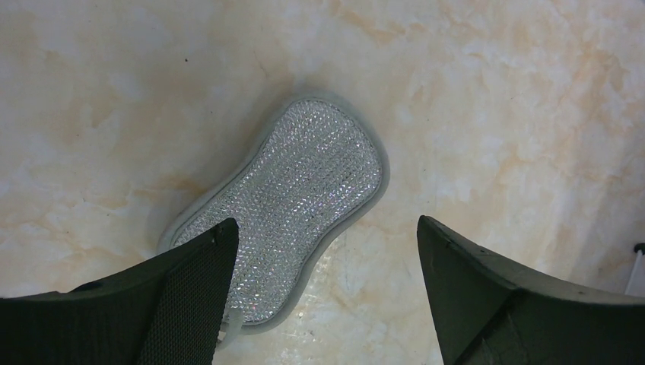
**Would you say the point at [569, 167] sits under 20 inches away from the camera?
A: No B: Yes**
B: Yes

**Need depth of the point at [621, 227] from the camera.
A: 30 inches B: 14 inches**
B: 14 inches

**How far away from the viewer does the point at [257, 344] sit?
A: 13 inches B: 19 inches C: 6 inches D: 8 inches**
D: 8 inches

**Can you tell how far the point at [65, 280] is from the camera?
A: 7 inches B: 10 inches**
A: 7 inches

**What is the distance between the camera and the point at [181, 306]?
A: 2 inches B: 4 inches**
B: 4 inches

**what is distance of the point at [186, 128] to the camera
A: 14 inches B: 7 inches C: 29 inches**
B: 7 inches

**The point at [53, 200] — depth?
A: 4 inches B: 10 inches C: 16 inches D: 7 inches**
D: 7 inches

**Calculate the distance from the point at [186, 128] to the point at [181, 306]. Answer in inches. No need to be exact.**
5 inches

